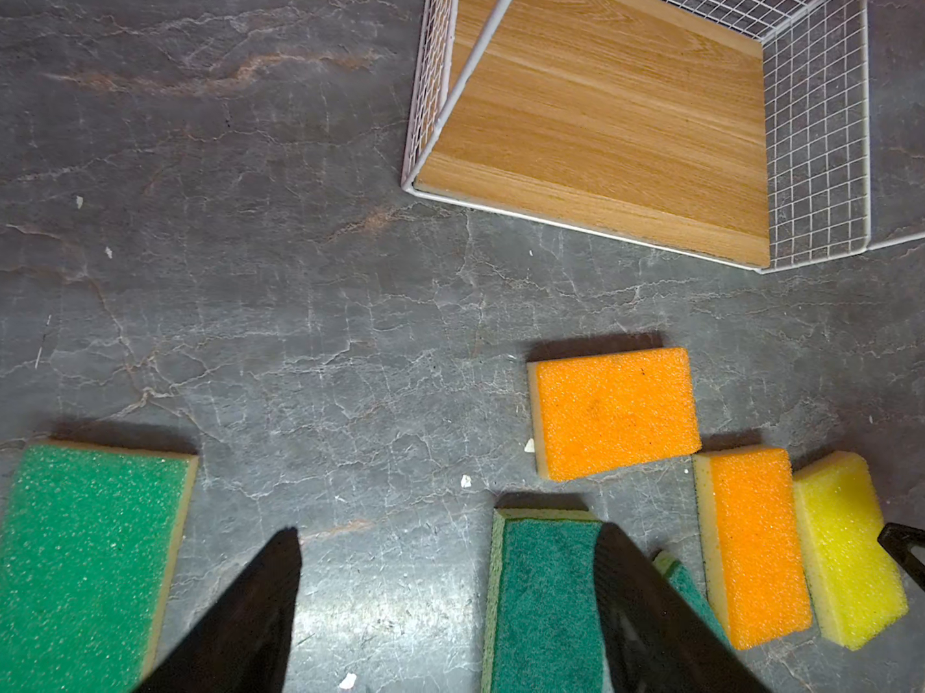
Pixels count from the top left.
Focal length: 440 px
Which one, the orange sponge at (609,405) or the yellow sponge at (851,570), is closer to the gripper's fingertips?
the orange sponge
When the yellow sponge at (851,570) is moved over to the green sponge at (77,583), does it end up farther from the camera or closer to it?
closer
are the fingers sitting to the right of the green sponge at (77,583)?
yes
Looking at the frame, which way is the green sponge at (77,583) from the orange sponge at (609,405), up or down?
down
